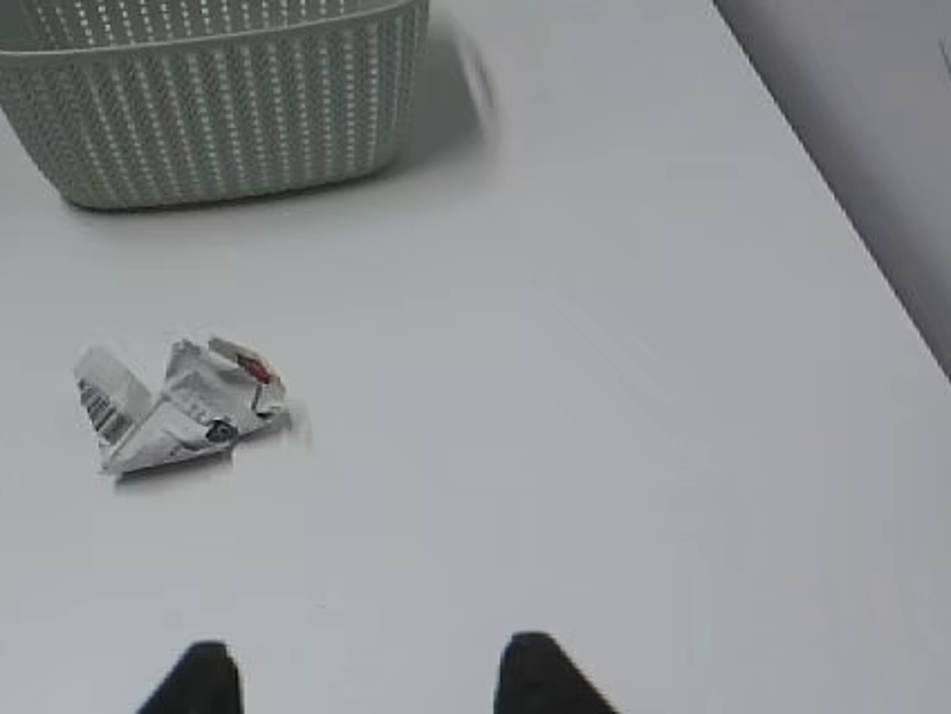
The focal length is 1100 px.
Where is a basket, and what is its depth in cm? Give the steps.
Position in the image: (142, 102)
Edges: (1, 104), (409, 104)
Apparent size = 409 - 1 = 408 px
Physical size ≈ 17.9 cm
Depth = focal length * physical size / apparent size = 1100 * 17.9 / 408 = 48.3 cm
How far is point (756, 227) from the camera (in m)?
0.498
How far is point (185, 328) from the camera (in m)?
0.479
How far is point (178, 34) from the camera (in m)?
0.587
